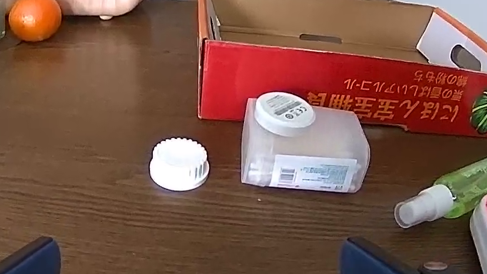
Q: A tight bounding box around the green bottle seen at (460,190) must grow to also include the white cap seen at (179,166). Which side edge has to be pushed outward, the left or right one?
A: Left
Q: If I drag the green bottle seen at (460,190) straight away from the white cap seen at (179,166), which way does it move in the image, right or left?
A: Right
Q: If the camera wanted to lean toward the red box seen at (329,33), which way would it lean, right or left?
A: Right
